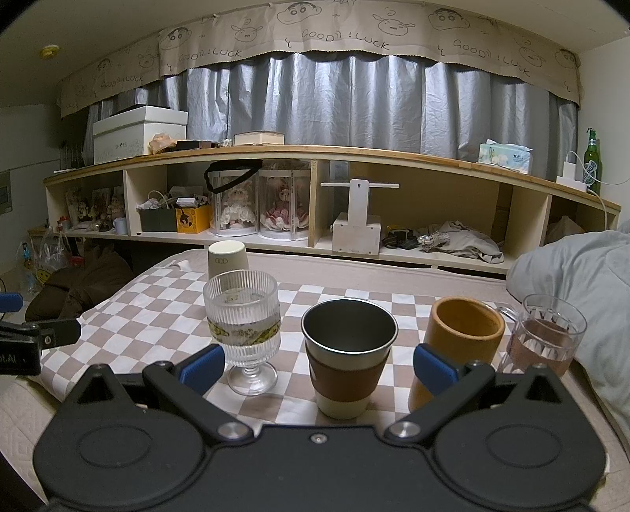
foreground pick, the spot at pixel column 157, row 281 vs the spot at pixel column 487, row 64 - the spot at pixel column 157, row 281
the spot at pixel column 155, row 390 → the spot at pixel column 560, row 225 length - 116.8 centimeters
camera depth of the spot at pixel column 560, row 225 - 78.3 centimeters
